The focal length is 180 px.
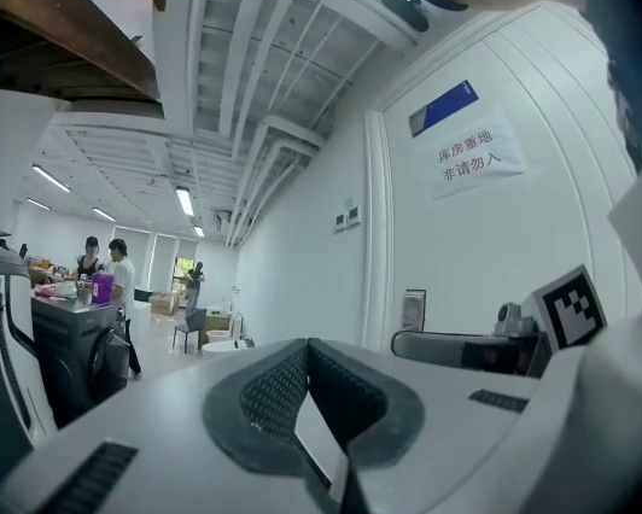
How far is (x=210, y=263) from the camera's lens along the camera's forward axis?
12.731ft

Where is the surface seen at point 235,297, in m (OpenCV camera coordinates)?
(-1.934, 0.944, 3.854)

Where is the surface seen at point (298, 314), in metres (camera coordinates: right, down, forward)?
(-0.152, 0.403, 1.237)

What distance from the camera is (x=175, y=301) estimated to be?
380.2cm

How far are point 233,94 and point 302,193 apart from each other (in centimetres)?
93.5

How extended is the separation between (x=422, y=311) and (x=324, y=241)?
70.6 cm

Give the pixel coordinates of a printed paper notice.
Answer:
(478, 155)

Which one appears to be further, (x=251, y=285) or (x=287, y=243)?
(x=251, y=285)

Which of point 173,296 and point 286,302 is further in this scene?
point 173,296

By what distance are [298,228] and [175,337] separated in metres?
2.974

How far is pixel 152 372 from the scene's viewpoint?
148.1 cm

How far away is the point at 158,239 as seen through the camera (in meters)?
3.390

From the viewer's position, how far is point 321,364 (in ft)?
0.291

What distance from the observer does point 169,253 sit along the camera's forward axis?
3.528 meters

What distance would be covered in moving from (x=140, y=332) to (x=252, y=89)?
3861 mm

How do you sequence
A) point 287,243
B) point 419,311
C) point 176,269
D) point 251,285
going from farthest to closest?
point 176,269
point 251,285
point 287,243
point 419,311

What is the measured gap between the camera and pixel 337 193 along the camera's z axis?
41.05 inches

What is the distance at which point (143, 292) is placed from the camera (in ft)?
11.154
